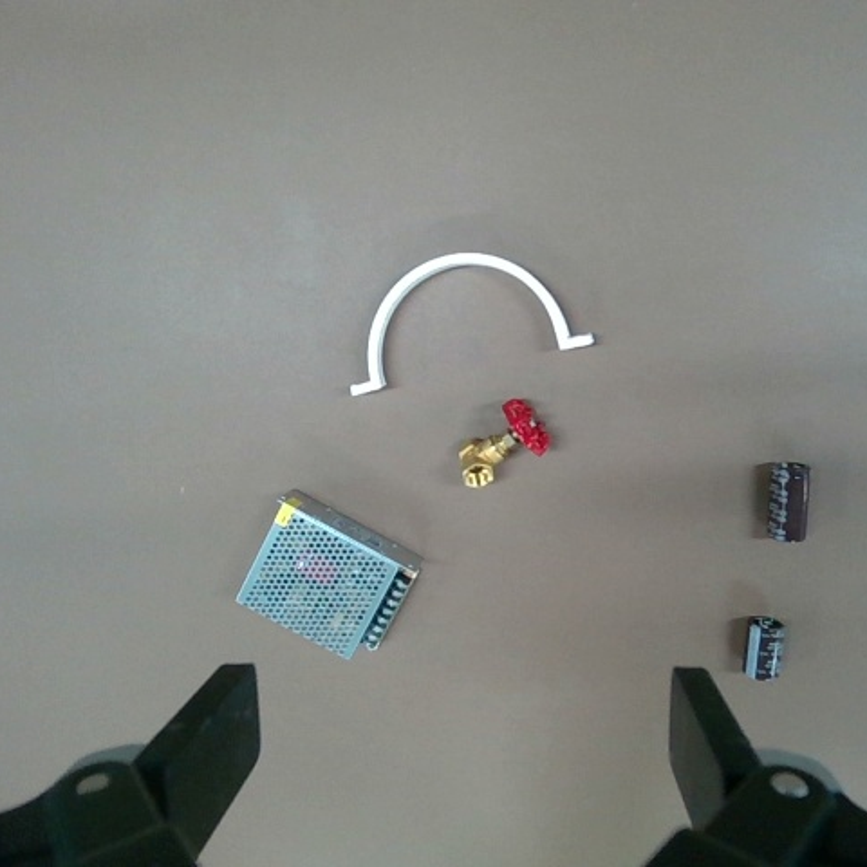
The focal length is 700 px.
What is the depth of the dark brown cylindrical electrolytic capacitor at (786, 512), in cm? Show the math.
Physical span ≈ 6.3 cm
Edge pixels: (785, 541), (790, 463)
Span in pixels = √((790 - 785)² + (541 - 463)²) = 78 px
Depth = focal length · physical span / span in pixels = 700 · 6.3 / 78 = 56.5 cm
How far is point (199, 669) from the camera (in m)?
0.642
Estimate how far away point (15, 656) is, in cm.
64.8
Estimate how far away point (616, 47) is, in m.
0.538
